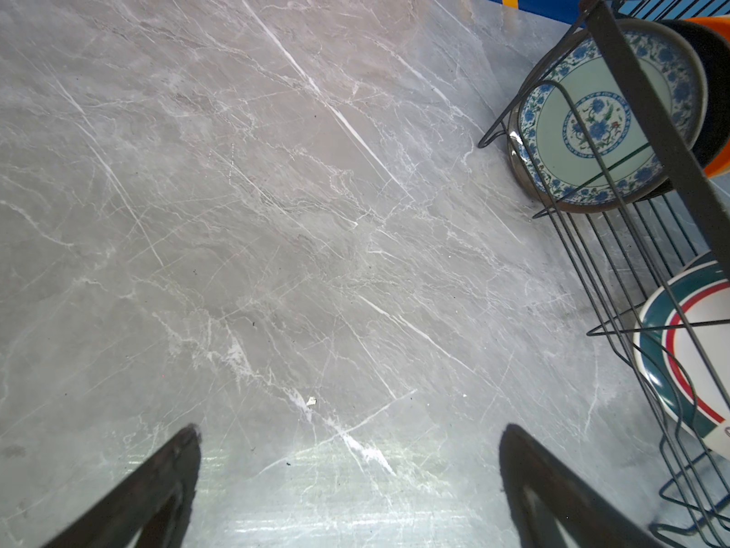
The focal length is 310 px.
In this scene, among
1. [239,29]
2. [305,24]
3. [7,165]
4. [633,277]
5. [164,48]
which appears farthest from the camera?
[633,277]

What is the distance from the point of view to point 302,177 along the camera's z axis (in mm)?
295

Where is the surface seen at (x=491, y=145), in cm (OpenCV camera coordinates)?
(14.9, -14.4, 37.1)

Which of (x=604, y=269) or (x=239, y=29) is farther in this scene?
(x=604, y=269)

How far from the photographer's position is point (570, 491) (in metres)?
0.072

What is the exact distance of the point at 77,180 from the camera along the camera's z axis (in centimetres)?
24.0

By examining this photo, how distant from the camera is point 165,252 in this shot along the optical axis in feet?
0.799

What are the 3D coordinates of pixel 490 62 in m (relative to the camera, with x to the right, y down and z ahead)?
(0.165, -0.263, 0.411)

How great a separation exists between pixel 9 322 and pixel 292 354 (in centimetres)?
19.9

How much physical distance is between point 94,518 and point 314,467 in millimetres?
198

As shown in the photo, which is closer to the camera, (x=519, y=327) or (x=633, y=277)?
(x=519, y=327)

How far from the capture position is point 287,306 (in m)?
0.259

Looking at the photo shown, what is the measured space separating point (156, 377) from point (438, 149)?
1.103 ft

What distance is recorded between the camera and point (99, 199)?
9.48 inches

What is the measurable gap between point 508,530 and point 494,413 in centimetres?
8.3

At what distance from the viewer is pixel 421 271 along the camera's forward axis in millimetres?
302

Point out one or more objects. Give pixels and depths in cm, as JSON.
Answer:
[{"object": "rack", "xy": [664, 133], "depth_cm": 20.2}]

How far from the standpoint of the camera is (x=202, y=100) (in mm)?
288
